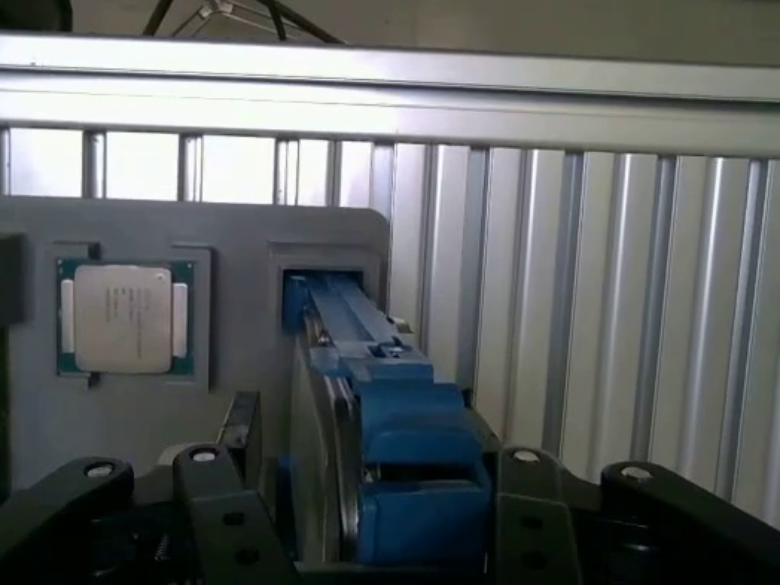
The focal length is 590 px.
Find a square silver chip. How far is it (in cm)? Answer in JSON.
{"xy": [122, 301], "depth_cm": 22.6}
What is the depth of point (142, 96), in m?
0.24
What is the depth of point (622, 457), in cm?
25.8
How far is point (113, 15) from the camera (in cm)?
105.4
